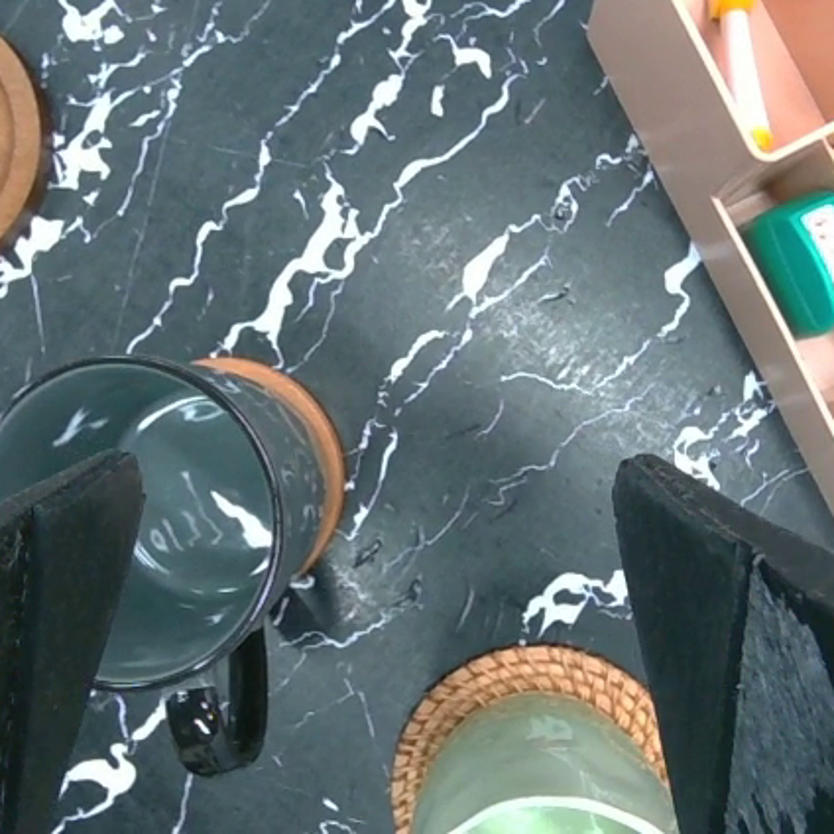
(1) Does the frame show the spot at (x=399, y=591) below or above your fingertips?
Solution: below
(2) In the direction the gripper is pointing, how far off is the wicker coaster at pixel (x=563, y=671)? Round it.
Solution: 3 cm
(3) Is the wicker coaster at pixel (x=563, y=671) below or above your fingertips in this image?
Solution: below
